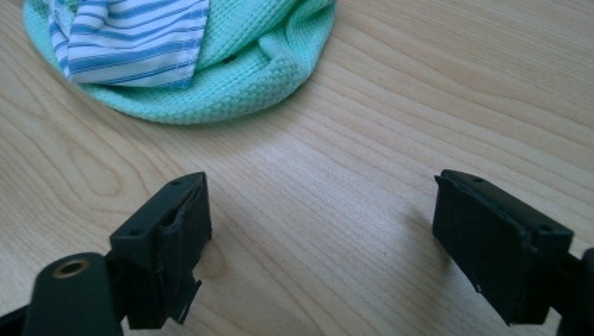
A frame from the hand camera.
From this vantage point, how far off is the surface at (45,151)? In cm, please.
11.9 cm.

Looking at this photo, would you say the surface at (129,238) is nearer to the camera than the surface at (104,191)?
Yes.

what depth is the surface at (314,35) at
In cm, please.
14.4 cm.

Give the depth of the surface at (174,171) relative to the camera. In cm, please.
11.4 cm.

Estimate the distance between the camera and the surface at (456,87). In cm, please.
13.5 cm.

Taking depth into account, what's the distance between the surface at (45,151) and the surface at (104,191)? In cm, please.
3.3 cm.

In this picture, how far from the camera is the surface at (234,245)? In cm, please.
10.1 cm.

